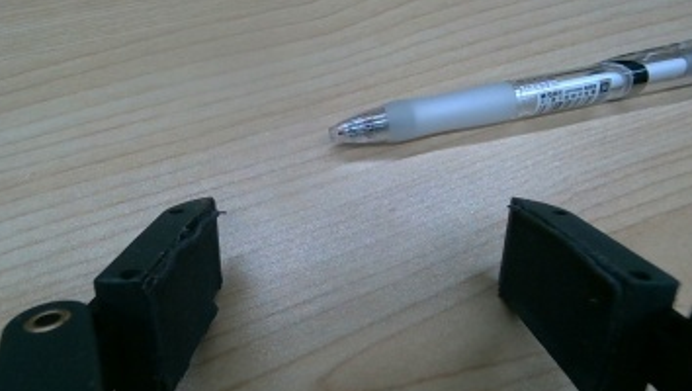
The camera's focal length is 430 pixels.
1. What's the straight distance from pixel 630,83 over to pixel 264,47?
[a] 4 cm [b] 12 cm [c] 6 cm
b
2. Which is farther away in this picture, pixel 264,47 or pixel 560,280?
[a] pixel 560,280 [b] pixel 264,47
b
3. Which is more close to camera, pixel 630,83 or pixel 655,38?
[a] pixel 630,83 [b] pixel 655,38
a
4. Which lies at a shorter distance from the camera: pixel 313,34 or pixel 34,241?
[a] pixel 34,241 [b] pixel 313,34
a
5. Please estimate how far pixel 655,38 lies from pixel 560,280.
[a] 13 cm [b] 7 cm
a
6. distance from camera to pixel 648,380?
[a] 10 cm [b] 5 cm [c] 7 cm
c
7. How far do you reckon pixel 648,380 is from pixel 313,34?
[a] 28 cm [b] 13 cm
b
